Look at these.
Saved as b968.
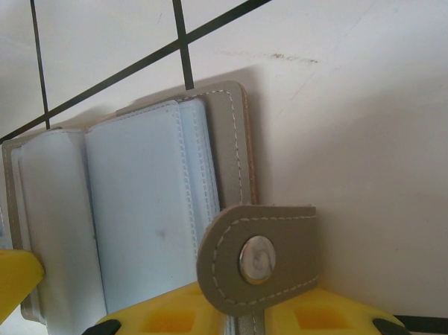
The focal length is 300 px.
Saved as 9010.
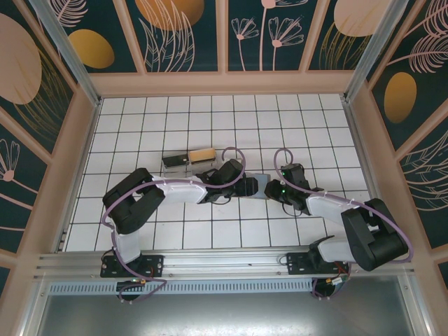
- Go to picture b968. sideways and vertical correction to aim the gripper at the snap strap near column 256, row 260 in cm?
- 0.2 centimeters right and 2.8 centimeters up
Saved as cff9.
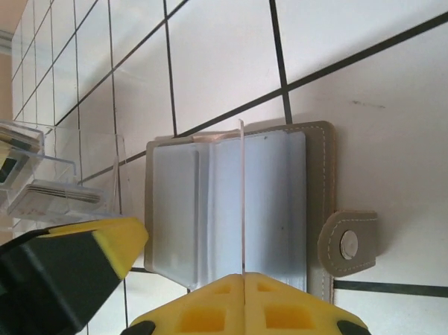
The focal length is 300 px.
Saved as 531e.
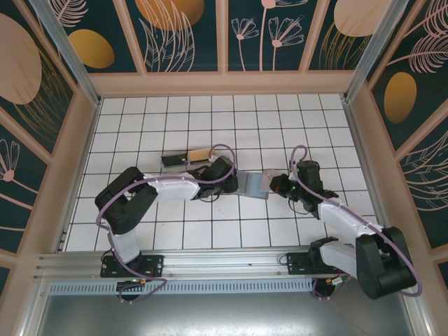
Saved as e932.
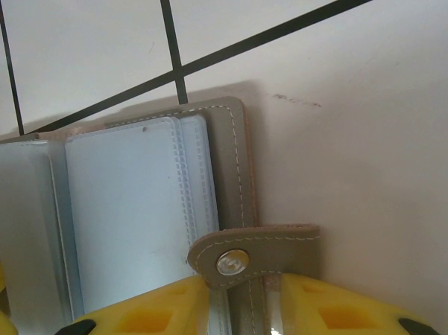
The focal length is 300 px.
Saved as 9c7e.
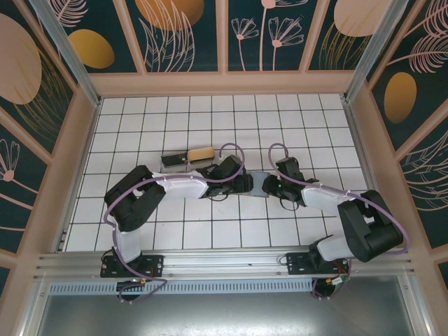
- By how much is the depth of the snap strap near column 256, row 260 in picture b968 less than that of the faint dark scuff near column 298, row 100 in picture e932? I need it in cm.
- 2.5 centimeters
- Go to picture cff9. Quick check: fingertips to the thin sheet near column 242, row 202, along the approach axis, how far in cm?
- 6.6 centimeters
